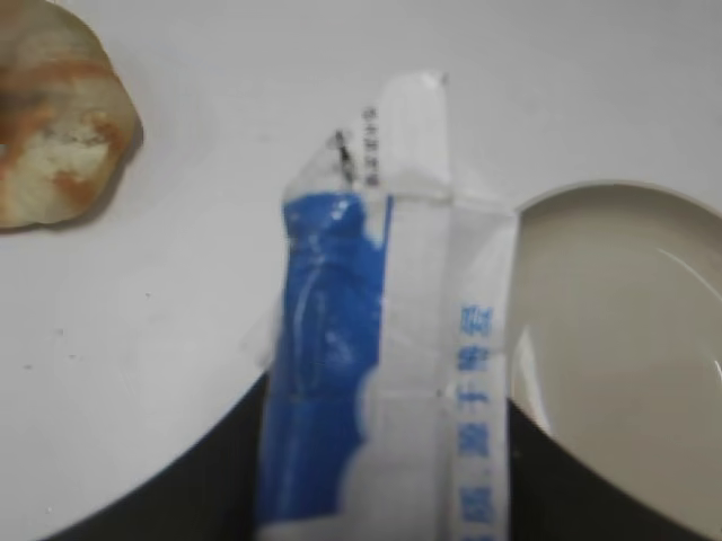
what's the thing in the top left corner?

looks like a piece of bread or pastry

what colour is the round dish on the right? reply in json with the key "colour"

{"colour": "beige"}

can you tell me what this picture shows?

a blurry blue and white packet with chinese writing is up close to the camera, above a white surface with a beige dish on the right and a browned piece of bread or pastry at the top left.

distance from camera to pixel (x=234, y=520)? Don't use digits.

three inches

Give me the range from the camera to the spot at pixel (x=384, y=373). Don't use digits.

three inches

